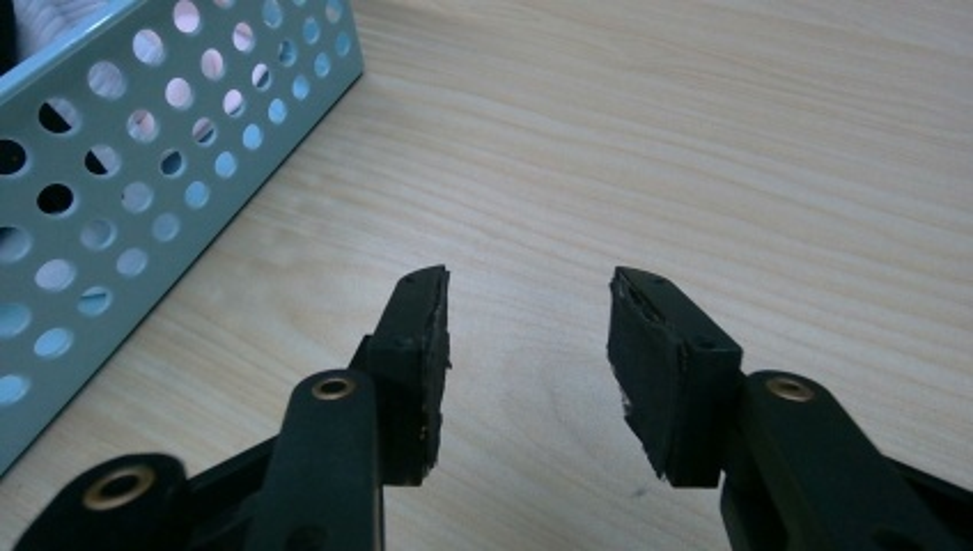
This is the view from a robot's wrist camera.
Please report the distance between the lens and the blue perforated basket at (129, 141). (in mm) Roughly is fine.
139 millimeters
